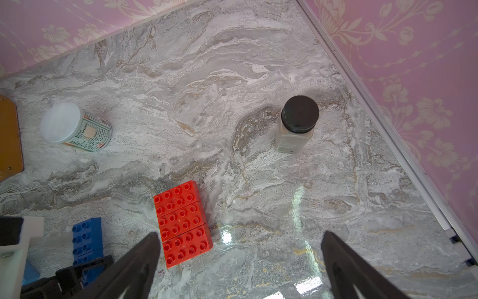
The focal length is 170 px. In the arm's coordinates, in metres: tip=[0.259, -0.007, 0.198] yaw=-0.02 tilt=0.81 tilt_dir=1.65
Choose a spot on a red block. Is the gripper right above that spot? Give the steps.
Red block: pixel (182, 222)
Going straight down, the gripper lands at: (252, 222)
Gap right in the image ≈ -0.100 m
Gap up in the image ≈ 0.000 m
Image right, in the arm's axes = (cos(yaw), sin(yaw)) = (cos(-0.02), sin(-0.02)) = (1.000, -0.020)
Image up, in the arm's axes = (-sin(yaw), cos(yaw)) = (0.020, 1.000)
Move = gap right × image right + gap up × image up = -0.100 × (1.000, -0.020) + 0.000 × (0.020, 1.000) = (-0.100, 0.002) m
Goal = tip + move = (0.259, -0.007) + (-0.100, 0.002) = (0.159, -0.005) m
Distance to move = √((-0.100)² + 0.002²) = 0.100 m
Lined up (within 0.02 m)? 0.100 ≥ 0.02, so no
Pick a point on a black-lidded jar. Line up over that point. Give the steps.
Black-lidded jar: pixel (297, 121)
Going straight down, the gripper lands at: (252, 222)
Gap right in the image ≈ 0.060 m
Gap up in the image ≈ 0.109 m
Image right, in the arm's axes = (cos(yaw), sin(yaw)) = (cos(-0.02), sin(-0.02)) = (1.000, -0.020)
Image up, in the arm's axes = (-sin(yaw), cos(yaw)) = (0.020, 1.000)
Move = gap right × image right + gap up × image up = 0.060 × (1.000, -0.020) + 0.109 × (0.020, 1.000) = (0.062, 0.108) m
Goal = tip + move = (0.259, -0.007) + (0.062, 0.108) = (0.321, 0.101) m
Distance to move = √(0.062² + 0.108²) = 0.125 m
Lined up already (within 0.02 m)? 0.125 ≥ 0.02, so no
